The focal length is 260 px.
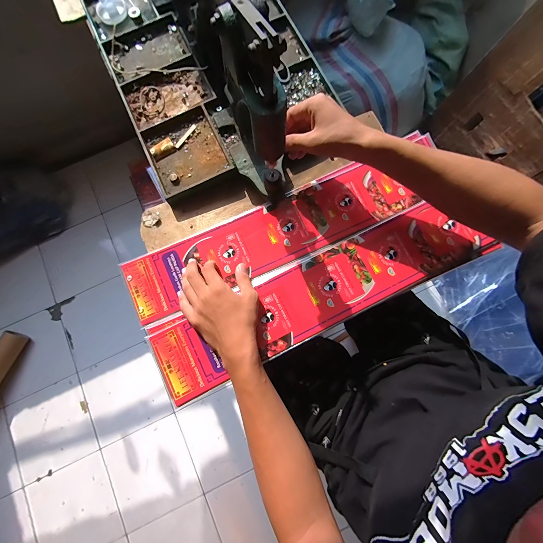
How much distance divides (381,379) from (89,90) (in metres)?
1.539

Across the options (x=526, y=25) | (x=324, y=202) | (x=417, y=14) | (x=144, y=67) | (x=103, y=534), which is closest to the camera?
(x=324, y=202)

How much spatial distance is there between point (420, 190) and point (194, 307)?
360 millimetres

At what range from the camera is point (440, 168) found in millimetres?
327

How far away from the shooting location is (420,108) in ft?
3.799

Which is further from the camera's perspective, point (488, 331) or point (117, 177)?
point (117, 177)

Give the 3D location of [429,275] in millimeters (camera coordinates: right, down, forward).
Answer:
(252, 6, 417)

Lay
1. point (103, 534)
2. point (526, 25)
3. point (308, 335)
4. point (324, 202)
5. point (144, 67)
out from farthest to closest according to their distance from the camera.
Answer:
point (103, 534) → point (526, 25) → point (144, 67) → point (324, 202) → point (308, 335)

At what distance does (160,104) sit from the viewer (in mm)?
498

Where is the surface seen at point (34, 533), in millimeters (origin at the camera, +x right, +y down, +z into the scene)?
(-977, 1081, 1075)

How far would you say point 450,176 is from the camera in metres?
0.326

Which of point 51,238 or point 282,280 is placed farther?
point 51,238

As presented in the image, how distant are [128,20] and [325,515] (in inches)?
35.25

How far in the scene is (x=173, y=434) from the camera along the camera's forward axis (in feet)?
3.509

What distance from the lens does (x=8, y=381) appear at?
1173 mm

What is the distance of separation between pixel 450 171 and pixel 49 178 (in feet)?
5.520

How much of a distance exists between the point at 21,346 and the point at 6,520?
2.323 feet

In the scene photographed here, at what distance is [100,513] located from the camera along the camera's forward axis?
1.052 metres

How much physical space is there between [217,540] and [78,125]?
1.852m

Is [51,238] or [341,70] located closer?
[341,70]

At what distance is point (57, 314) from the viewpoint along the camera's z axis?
1199 millimetres

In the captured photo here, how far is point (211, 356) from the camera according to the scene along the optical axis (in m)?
0.393

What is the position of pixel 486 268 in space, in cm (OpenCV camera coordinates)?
(90.0, -1.4, 109.1)
